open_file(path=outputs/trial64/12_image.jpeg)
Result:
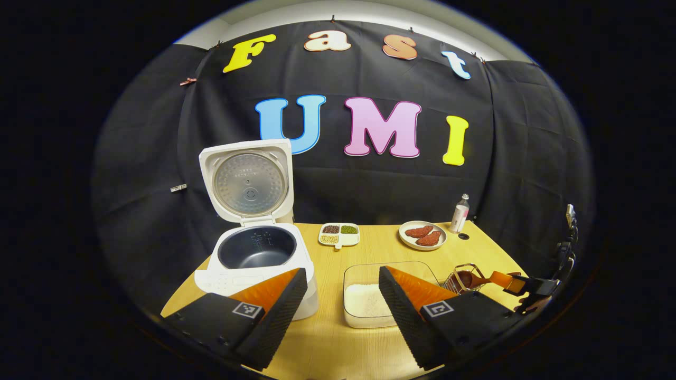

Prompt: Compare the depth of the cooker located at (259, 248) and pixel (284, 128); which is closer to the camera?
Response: the cooker located at (259, 248)

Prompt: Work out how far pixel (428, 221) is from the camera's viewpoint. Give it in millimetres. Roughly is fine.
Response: 827 mm

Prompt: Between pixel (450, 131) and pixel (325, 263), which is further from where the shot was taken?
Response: pixel (450, 131)

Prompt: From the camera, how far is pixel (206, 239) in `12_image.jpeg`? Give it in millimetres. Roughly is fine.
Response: 733 mm

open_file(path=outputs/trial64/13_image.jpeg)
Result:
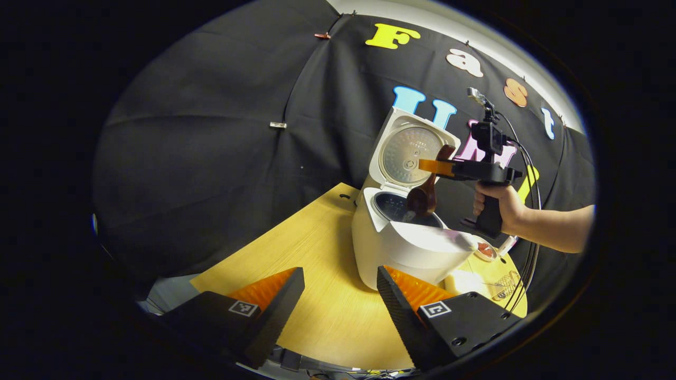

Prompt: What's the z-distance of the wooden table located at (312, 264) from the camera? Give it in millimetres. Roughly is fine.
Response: 344 mm

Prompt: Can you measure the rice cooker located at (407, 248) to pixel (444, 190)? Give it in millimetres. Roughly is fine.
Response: 707 mm

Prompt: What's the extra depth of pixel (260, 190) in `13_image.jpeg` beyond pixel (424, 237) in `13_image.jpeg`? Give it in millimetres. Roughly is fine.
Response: 597 mm

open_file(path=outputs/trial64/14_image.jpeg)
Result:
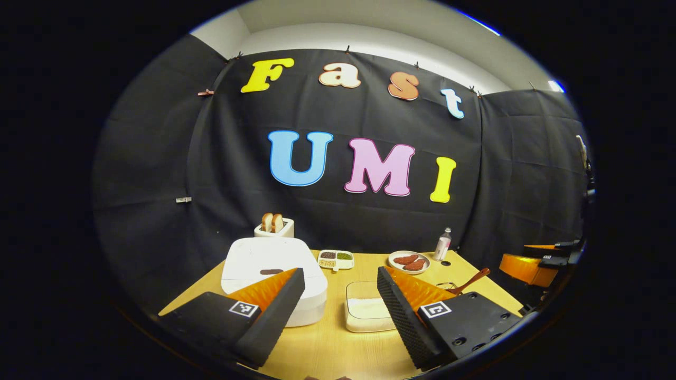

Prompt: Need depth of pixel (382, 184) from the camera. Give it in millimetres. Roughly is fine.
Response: 847 mm

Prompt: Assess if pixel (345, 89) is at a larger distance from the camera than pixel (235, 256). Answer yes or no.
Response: yes

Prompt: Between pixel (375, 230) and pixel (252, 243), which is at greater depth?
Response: pixel (375, 230)

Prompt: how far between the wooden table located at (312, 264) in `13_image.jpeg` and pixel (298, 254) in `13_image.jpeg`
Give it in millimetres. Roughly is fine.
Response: 43 mm

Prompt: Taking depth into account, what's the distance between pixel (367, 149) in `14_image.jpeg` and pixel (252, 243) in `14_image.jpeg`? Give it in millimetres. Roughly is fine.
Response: 700 mm

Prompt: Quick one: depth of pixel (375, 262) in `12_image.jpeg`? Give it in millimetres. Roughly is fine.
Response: 506 mm

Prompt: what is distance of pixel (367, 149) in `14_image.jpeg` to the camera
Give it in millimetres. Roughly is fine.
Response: 821 mm

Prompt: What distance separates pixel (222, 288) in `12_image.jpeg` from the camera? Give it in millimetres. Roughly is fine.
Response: 176 mm

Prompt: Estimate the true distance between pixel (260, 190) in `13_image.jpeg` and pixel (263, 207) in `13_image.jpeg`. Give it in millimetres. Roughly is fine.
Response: 123 mm

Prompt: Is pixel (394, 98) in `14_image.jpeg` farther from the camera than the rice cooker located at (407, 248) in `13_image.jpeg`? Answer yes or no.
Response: yes

